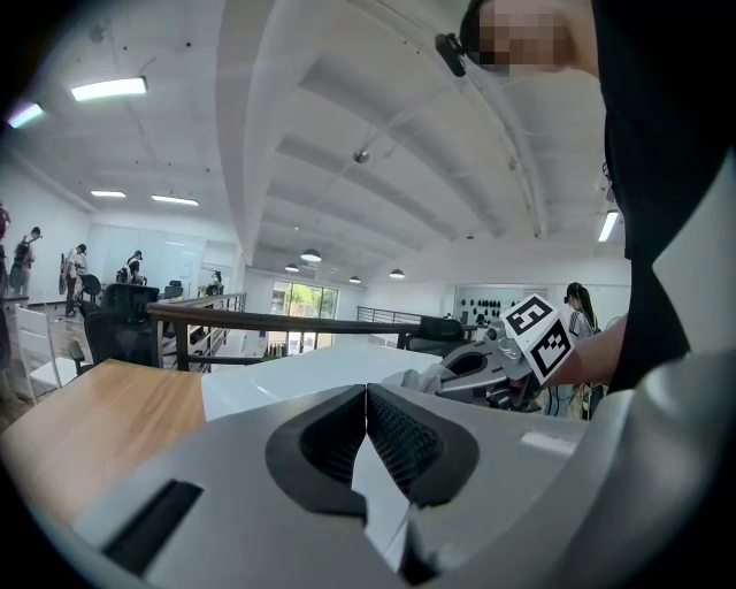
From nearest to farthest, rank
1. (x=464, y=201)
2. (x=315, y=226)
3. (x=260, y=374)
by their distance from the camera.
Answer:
(x=260, y=374) → (x=464, y=201) → (x=315, y=226)

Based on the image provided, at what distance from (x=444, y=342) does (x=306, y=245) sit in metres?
5.635

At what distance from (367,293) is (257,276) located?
3997 mm

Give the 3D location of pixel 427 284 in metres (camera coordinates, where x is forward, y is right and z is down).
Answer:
(5.763, 2.027, -0.378)

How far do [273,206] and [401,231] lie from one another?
153.81 inches

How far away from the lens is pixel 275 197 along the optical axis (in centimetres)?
358.8

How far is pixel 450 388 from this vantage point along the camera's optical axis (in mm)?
197

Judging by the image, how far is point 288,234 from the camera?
5.206m

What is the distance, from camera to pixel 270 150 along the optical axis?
2200mm

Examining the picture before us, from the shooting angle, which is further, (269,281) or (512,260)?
(269,281)

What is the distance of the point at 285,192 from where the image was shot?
12.050 ft

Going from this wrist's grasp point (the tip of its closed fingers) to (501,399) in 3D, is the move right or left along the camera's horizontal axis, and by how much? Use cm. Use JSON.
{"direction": "right", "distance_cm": 17.8}

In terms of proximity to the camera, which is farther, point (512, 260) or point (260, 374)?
point (512, 260)

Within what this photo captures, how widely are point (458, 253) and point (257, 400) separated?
600.1 centimetres

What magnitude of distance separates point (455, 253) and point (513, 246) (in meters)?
1.800

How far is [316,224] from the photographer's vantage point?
197.31 inches

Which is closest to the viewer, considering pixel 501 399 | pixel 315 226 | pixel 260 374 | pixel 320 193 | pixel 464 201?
pixel 501 399

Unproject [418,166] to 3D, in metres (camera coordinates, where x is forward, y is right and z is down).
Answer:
(2.638, 0.898, -2.323)

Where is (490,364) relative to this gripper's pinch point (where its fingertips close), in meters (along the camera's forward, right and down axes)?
(0.086, 0.155, 0.038)

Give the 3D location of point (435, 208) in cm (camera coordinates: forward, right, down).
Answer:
(396.7, 169.8, -219.5)

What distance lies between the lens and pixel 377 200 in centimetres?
391.3

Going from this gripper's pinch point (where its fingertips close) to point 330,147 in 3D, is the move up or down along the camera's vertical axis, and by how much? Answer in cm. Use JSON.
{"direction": "up", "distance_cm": 259.0}

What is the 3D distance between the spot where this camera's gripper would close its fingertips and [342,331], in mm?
1053

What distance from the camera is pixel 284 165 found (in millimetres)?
2801

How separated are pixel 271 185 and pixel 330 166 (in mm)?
1724

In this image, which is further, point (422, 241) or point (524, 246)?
point (422, 241)

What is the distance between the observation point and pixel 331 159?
2697 millimetres
